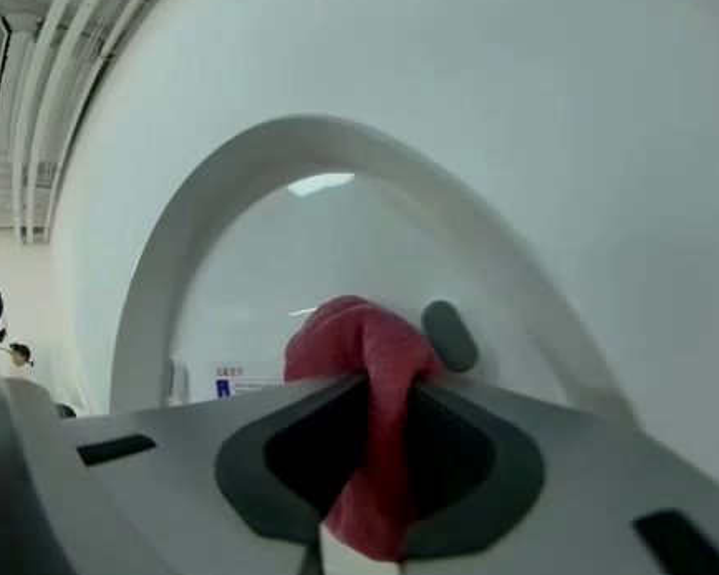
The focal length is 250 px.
Query: What's the 3D distance the bumper at [448, 337] to the cloth at [366, 347], in cm? Round it. Number only.
Result: 4
Query: Is the spot at [168, 302] less than 40 cm away from where the picture was taken? (Y/N)
Result: Y
Query: Distance of the bumper at [448, 337] from the lens, in cm? Round it. Number only.
Result: 12
Query: Work out how far the cloth at [366, 347] is from the camera's viewpoint. Use cm. Round it. Number only.
Result: 11
